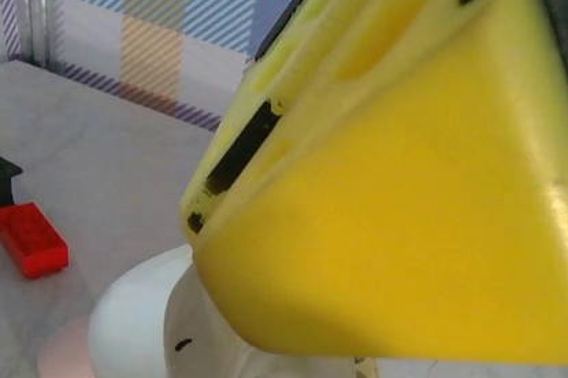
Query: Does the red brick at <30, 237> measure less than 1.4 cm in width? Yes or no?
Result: no
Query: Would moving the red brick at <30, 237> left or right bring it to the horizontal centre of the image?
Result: right
